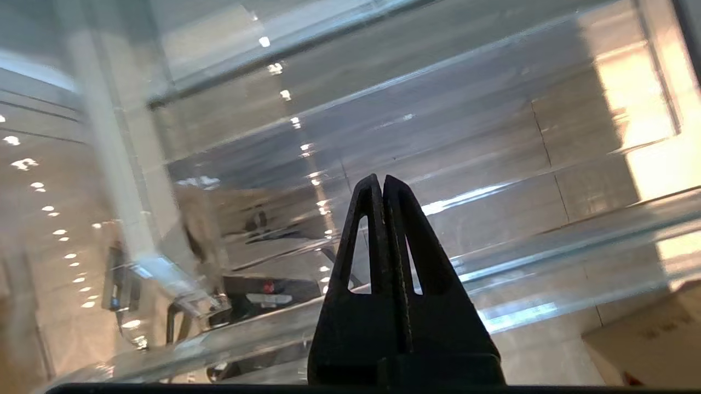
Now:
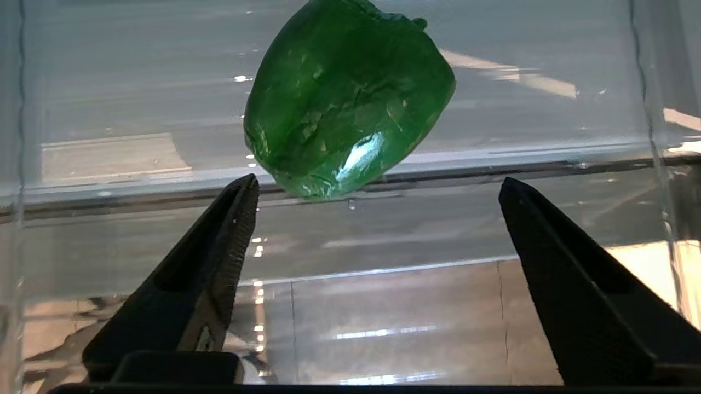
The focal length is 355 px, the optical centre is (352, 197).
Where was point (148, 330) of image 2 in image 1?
on the gripper
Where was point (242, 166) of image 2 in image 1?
[286, 13]
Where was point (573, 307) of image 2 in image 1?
on the gripper
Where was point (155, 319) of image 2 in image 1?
on the gripper
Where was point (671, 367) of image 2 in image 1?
on the gripper
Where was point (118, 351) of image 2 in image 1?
on the gripper
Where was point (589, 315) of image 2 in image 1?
on the gripper
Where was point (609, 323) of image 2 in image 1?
on the gripper
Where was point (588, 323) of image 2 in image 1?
on the gripper
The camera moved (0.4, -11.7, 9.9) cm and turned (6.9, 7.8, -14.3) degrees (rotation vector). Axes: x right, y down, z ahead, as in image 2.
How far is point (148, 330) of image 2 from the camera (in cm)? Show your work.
Same point in image 1: it moves with the camera, so can't triangulate
Estimated depth ≈ 6.7 cm
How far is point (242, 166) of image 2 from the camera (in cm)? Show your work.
Same point in image 1: (286, 13)
Lens distortion: small
Corrected for the turn = (286, 13) rotated by (-6.9, -7.8, 14.3) degrees = (282, 44)
Parallax in y = 44 − 166 = -122 px
Pixels from centre = 44 − 197 = -153 px
Depth = (focal length × move down − pixels from centre × move ahead) / parallax = (355 × (-11.7) − (-153) × 9.9) / (-122) = (-4153.5 − (-1514.7)) / (-122) = -2638.8 / (-122) = 21.6 cm
